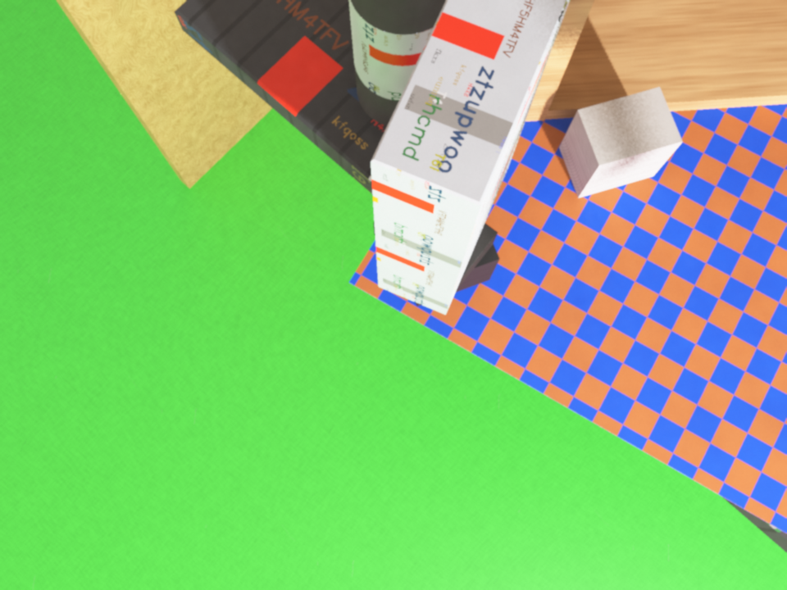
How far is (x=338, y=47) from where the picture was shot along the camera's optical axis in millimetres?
550

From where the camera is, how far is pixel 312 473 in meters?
1.20

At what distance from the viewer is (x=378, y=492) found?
1.19 meters

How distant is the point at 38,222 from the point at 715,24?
1.08 m

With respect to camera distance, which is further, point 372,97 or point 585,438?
point 585,438

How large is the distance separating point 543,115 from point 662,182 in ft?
0.29

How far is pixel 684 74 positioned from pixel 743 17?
2.37 inches

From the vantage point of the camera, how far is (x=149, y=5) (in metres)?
0.90

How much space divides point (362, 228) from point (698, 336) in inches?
32.59

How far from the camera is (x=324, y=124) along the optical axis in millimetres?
537

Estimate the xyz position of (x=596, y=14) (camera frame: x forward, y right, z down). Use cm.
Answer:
(53.9, 13.6, -18.9)

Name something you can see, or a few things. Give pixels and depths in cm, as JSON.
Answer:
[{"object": "block", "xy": [619, 142], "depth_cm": 47.3}]

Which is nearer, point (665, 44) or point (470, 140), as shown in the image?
point (470, 140)

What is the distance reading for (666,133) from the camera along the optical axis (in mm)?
475

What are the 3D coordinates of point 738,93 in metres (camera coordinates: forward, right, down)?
(0.526, 0.226, -0.132)

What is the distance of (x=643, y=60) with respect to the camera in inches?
20.93

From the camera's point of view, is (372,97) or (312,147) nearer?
(372,97)

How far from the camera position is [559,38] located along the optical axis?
0.44m
